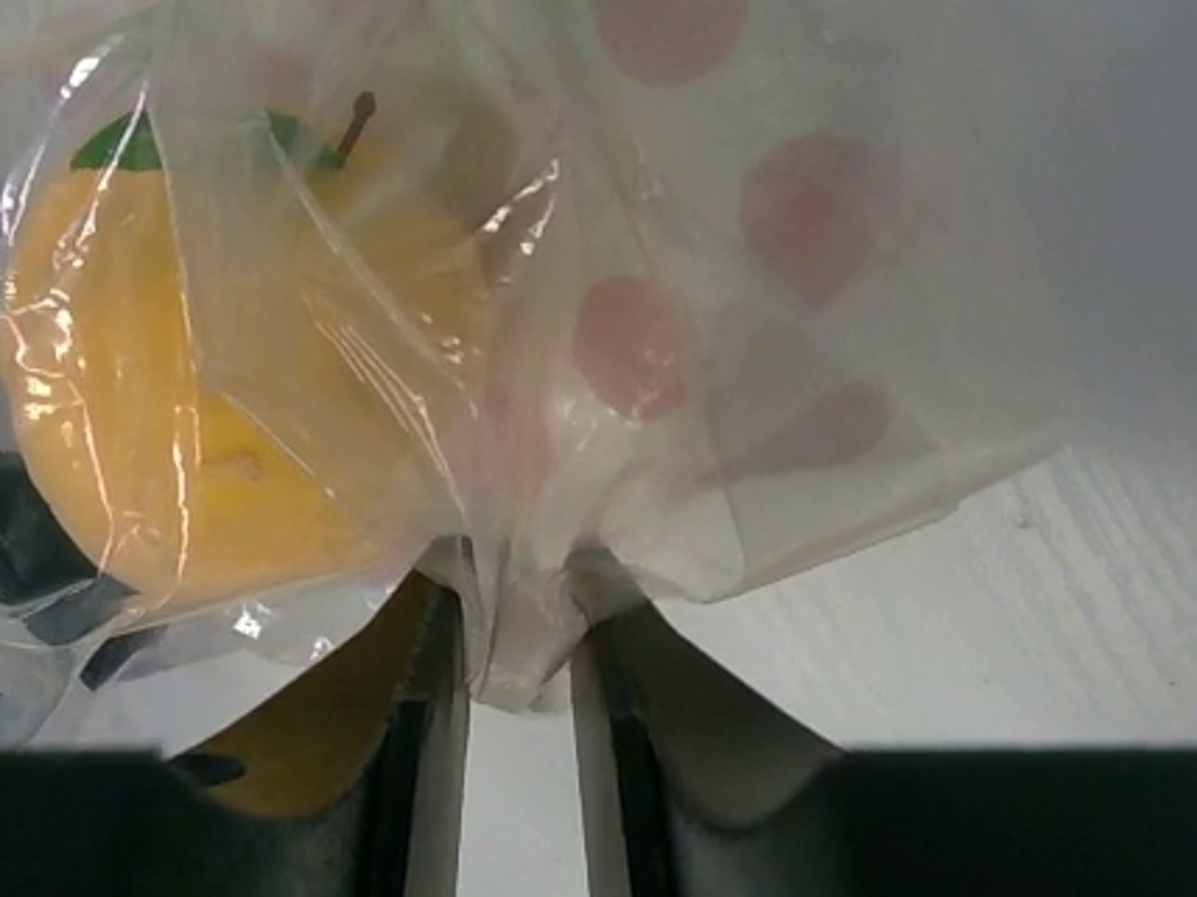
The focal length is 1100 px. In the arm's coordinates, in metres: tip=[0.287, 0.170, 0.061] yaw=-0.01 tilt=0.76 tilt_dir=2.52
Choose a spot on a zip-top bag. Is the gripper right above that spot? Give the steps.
Zip-top bag: pixel (801, 305)
Going straight down, the gripper lands at: (683, 450)
Offset right in the image ≈ 0.016 m
Offset up in the image ≈ 0.026 m
Image right, in the arm's axes = (cos(yaw), sin(yaw)) = (cos(-0.01), sin(-0.01)) = (1.000, -0.010)
Image up, in the arm's axes = (-sin(yaw), cos(yaw)) = (0.010, 1.000)
Move = offset right × image right + offset up × image up = 0.016 × (1.000, -0.010) + 0.026 × (0.010, 1.000) = (0.016, 0.026) m
New position = tip + move = (0.287, 0.170) + (0.016, 0.026) = (0.303, 0.196) m
Length of the move = √(0.016² + 0.026²) = 0.031 m
Lined up (within 0.02 m)? 0.031 ≥ 0.02, so no
